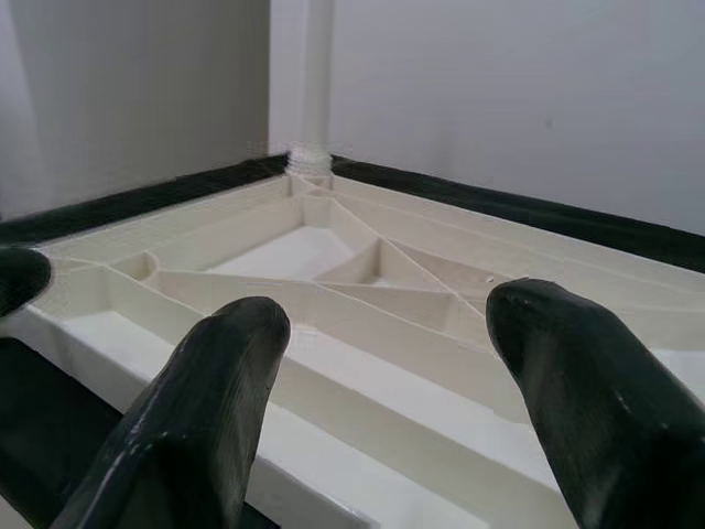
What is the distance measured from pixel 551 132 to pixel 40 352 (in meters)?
0.618

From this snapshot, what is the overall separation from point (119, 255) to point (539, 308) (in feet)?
1.032

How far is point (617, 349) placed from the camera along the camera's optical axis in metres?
0.066

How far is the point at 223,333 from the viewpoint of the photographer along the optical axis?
7.6cm

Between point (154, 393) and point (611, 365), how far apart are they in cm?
6.5

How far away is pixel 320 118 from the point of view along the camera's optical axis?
48.1 cm

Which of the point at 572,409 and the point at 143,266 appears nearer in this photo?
the point at 572,409

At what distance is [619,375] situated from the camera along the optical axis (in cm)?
6.2

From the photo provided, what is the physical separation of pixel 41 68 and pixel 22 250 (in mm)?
887

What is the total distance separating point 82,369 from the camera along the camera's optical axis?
0.238 metres

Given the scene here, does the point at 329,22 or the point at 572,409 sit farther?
the point at 329,22

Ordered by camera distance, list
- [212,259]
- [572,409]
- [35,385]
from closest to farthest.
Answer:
[572,409]
[35,385]
[212,259]

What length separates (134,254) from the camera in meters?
0.330

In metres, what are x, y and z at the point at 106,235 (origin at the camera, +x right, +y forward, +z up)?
(-0.176, 0.318, 0.014)

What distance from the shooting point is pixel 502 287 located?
97 millimetres

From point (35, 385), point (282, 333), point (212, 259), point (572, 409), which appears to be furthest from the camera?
point (212, 259)

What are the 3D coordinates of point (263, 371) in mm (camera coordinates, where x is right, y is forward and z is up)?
(-18, 88, -23)

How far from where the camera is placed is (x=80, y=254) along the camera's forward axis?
302 mm

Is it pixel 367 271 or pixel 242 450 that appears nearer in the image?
pixel 242 450

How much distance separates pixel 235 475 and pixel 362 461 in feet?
0.413

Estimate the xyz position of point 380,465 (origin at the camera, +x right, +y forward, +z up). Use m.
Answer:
(0.011, 0.182, -0.086)

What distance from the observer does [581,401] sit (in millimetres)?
67

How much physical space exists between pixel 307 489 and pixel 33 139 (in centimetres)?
98.7
